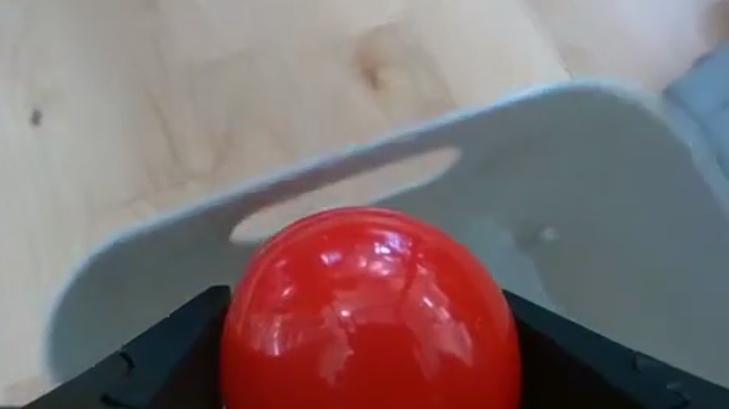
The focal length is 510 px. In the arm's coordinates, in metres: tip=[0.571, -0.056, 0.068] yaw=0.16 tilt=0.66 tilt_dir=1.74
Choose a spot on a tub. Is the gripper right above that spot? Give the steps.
Tub: pixel (630, 178)
Going straight down, the gripper lands at: (369, 316)
Offset right in the image ≈ 0.063 m
Offset up in the image ≈ 0.033 m
Image right, in the arm's axes = (cos(yaw), sin(yaw)) = (cos(0.16), sin(0.16)) = (0.987, 0.159)
Image up, in the arm's axes = (-sin(yaw), cos(yaw)) = (-0.159, 0.987)
Move = offset right × image right + offset up × image up = 0.063 × (0.987, 0.159) + 0.033 × (-0.159, 0.987) = (0.057, 0.043) m
Target = tip + move = (0.571, -0.056) + (0.057, 0.043) = (0.628, -0.013) m
Distance to move = √(0.057² + 0.043²) = 0.071 m
Lined up (within 0.02 m)? 0.071 ≥ 0.02, so no
